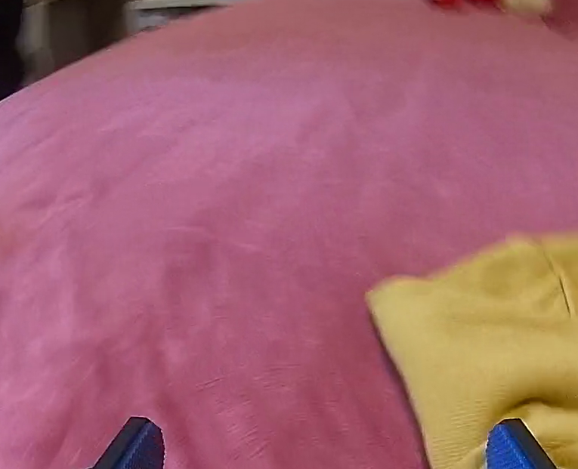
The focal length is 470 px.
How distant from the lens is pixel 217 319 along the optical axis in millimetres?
199

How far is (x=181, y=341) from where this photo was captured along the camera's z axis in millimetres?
189

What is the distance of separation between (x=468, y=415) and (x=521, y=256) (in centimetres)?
9.7

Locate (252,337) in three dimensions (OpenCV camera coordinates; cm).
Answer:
(-1.5, 4.3, 18.9)

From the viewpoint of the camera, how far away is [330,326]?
0.634 ft

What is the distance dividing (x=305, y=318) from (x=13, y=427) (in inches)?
5.25

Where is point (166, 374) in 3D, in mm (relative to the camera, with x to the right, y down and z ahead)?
(-49, 54, 174)

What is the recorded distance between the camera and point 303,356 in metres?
0.180

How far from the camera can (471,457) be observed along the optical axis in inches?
4.64

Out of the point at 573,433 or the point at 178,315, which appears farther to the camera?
the point at 178,315

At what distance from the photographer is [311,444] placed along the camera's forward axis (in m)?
0.146

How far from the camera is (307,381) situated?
0.557 feet

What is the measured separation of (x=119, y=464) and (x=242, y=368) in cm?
9.3

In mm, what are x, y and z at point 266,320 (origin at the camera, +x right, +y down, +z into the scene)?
(-10, 37, 198)

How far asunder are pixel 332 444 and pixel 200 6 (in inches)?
64.54

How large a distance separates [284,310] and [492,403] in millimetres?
99

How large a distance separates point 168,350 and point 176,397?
2.5 cm

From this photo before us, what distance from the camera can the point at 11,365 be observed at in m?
0.177

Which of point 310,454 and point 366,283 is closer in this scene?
point 310,454

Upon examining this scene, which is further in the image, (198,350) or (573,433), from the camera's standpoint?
(198,350)

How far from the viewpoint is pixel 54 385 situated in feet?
0.556
